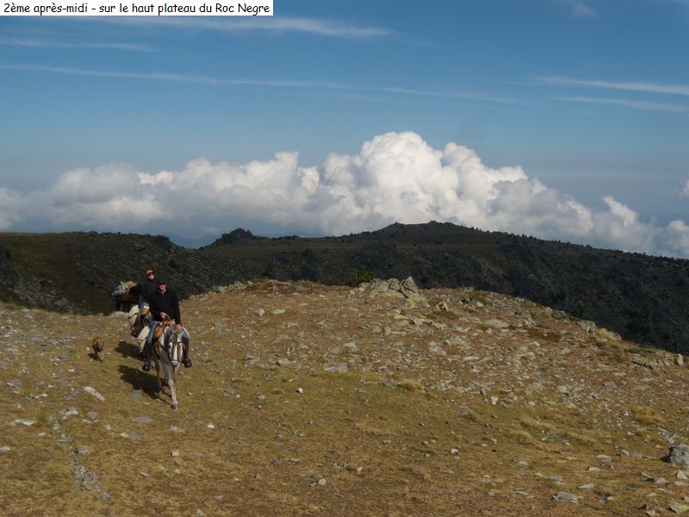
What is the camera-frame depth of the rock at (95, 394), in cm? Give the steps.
Edges: (83, 386), (105, 400)
Real span across the line of sight ~ 43.4 cm
Span in pixels = sqrt((105 - 83)**2 + (400 - 386)**2) = 26 px
Focal length ~ 720 px
Distance = focal length * real span / span in pixels = 720 * 43.4 / 26 = 1201.8 cm
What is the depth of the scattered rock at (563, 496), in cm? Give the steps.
Edges: (551, 495), (578, 498)
Real span across the line of sight ~ 25.4 cm
Span in pixels = sqrt((578 - 551)**2 + (498 - 495)**2) = 27 px
Distance = focal length * real span / span in pixels = 720 * 25.4 / 27 = 677.3 cm
